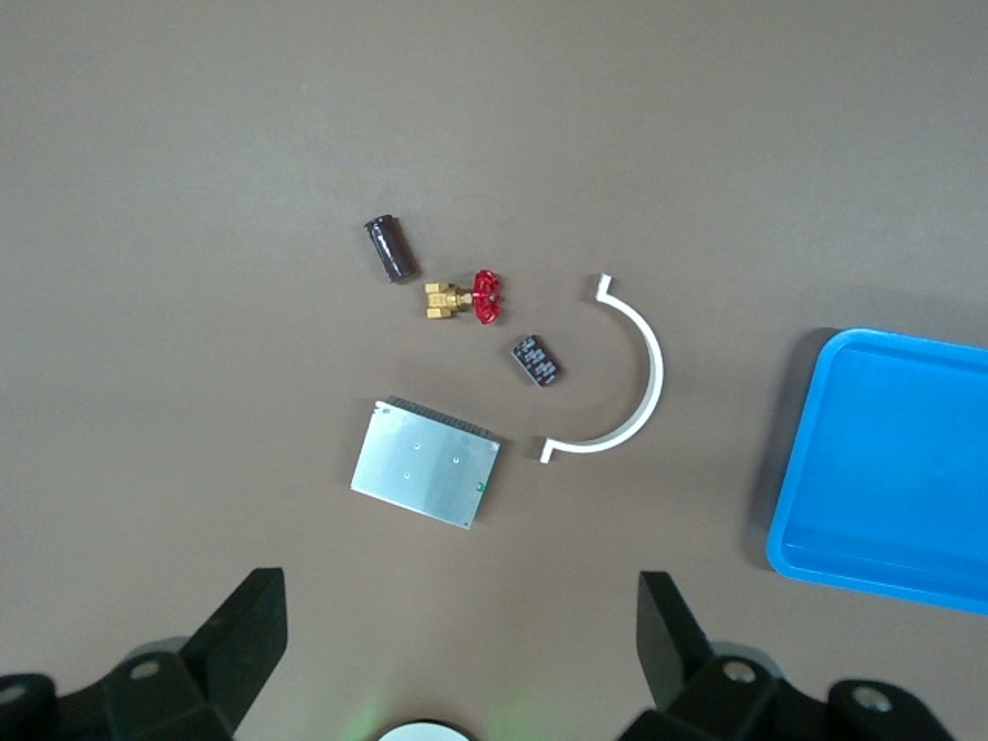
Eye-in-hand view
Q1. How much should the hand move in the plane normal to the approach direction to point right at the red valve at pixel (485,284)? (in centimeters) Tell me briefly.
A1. Move 0.3cm left and 11.4cm up.

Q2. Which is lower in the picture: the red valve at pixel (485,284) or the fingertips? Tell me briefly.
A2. The fingertips are lower in the picture.

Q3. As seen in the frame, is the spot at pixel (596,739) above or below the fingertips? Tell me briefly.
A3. In the frame, the spot at pixel (596,739) is below the fingertips.

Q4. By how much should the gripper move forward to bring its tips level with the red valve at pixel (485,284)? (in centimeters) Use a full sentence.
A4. The approach-axis offset between the TCP and the red valve at pixel (485,284) is 41.4cm.

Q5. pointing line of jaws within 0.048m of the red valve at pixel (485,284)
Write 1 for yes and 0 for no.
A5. 0

